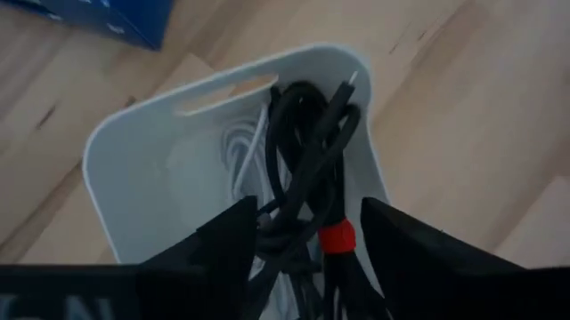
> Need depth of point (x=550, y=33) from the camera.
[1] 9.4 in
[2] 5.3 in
[1] 9.4 in
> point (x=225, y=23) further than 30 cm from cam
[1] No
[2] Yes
[1] No
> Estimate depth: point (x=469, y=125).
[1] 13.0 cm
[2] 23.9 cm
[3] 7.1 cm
[2] 23.9 cm
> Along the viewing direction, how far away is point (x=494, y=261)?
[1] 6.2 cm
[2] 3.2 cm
[1] 6.2 cm
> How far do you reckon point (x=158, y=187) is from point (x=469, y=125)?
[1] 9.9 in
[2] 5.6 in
[1] 9.9 in
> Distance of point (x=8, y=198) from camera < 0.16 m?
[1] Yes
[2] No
[2] No
